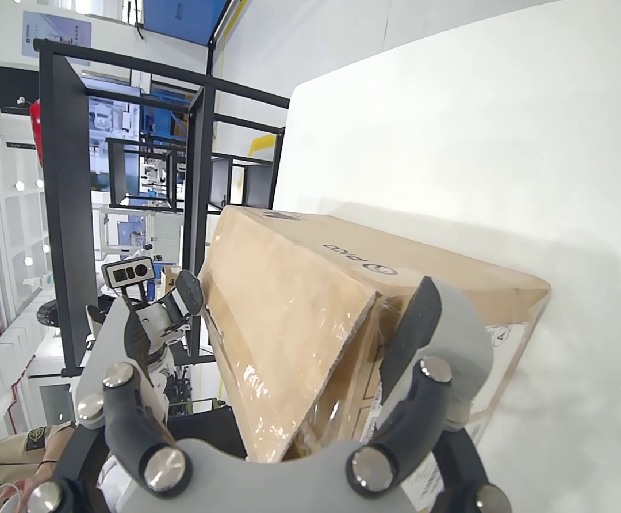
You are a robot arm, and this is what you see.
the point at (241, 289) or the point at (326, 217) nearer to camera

point at (241, 289)

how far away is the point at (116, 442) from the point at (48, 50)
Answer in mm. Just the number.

782

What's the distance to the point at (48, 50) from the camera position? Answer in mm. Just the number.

469

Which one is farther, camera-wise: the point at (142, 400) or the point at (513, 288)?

point at (513, 288)

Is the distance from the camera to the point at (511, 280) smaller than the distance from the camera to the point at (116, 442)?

No

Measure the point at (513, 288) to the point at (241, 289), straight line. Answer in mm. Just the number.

194

